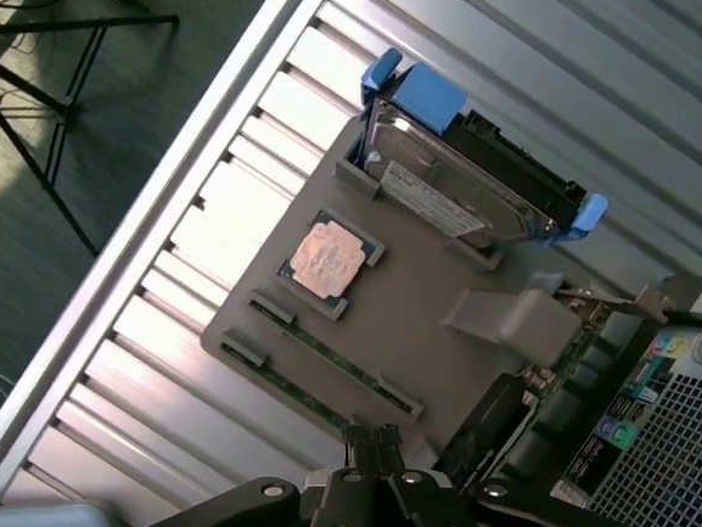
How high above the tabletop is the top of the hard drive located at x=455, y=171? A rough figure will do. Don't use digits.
Six inches.

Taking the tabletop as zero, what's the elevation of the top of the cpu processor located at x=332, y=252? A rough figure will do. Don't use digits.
One inch.

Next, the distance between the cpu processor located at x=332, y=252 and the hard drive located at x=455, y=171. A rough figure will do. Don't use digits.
Five inches.

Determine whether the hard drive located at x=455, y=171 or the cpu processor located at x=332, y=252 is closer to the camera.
The hard drive.

